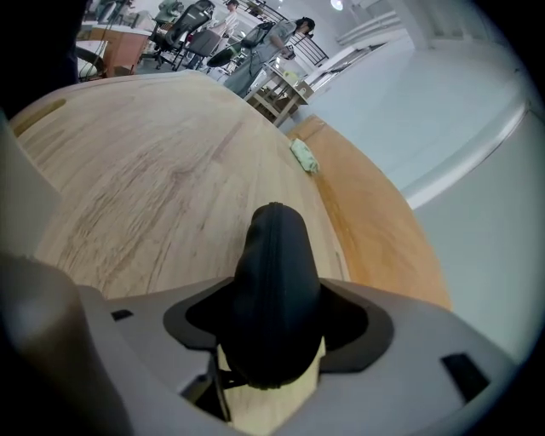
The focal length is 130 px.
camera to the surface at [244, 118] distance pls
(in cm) 36.3 cm.
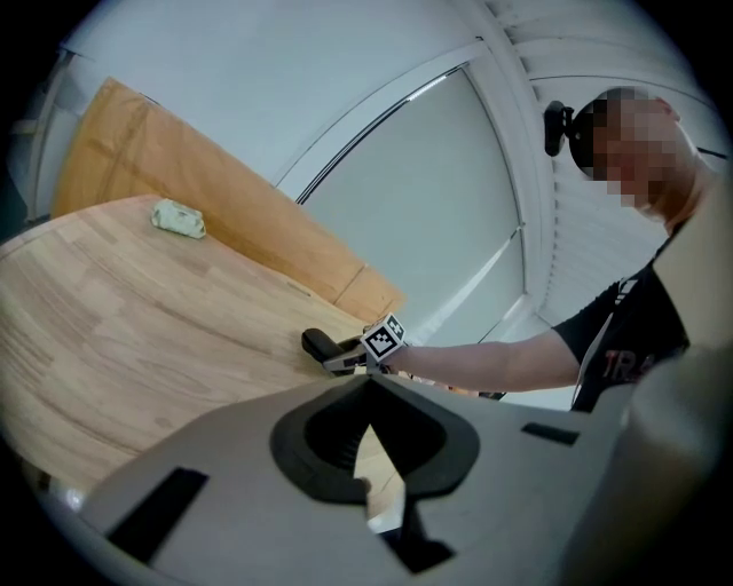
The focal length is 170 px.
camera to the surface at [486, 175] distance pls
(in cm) 113.0 cm.
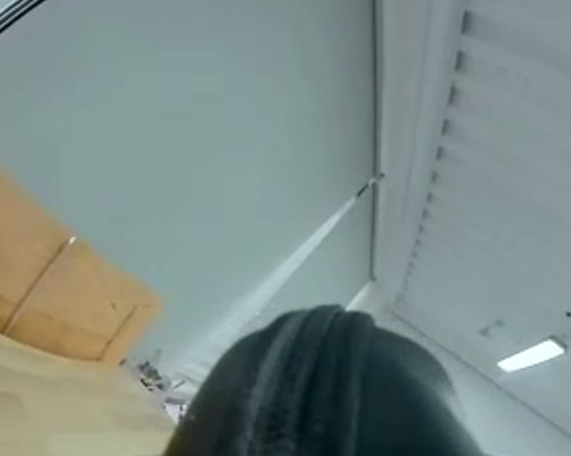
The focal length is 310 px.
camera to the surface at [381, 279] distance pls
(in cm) 356.9 cm.
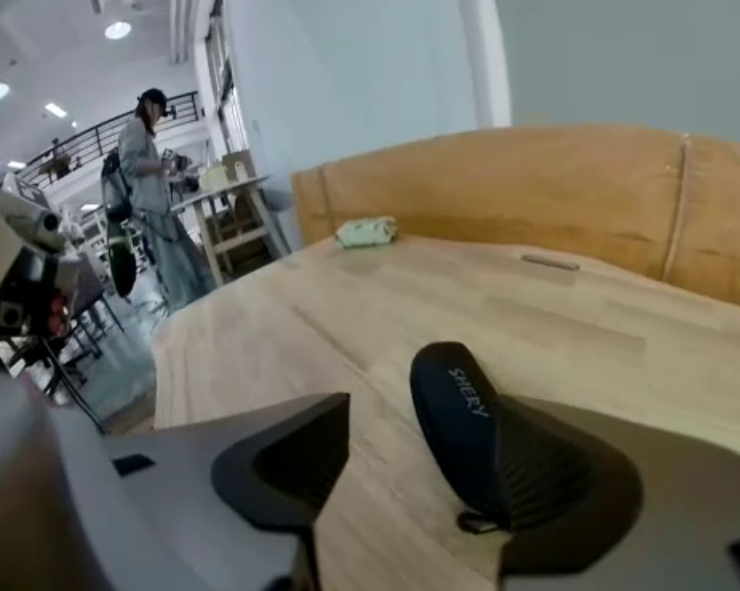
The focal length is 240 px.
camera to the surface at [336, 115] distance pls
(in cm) 85.3 cm.
